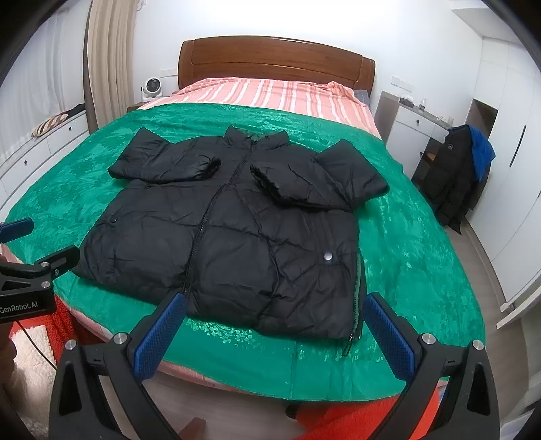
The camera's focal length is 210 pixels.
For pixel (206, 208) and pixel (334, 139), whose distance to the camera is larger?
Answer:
Pixel (334, 139) is more distant.
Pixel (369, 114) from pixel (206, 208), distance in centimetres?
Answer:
166 centimetres
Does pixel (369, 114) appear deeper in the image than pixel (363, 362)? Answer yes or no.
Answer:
Yes.
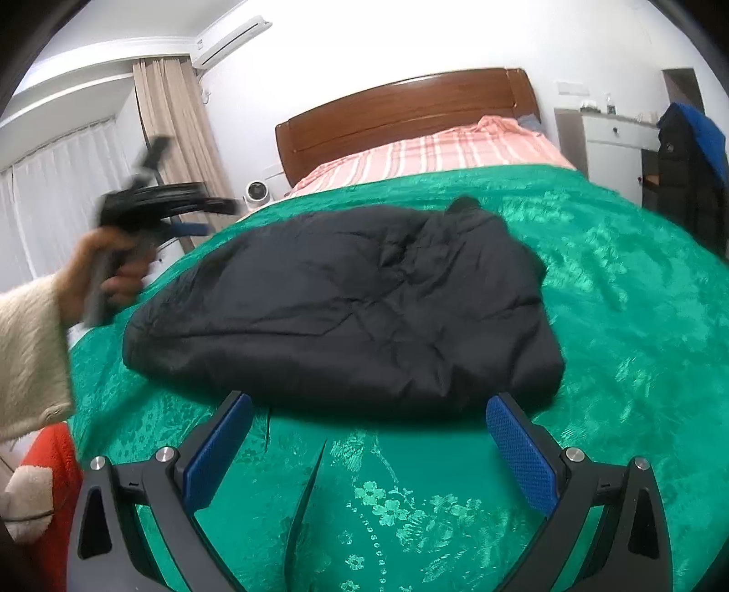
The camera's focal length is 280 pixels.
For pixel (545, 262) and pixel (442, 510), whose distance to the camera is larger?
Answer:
Pixel (545, 262) is more distant.
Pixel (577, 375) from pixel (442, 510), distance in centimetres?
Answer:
12 centimetres
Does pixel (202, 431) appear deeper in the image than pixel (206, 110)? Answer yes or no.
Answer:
No.
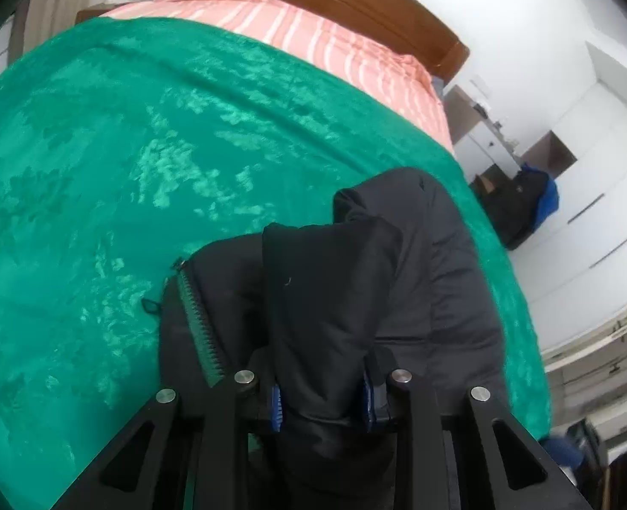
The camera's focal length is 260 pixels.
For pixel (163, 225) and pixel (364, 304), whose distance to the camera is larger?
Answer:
Pixel (163, 225) is more distant.
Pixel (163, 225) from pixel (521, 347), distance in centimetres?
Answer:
77 centimetres
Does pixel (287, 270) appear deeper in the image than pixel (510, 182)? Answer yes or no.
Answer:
No.
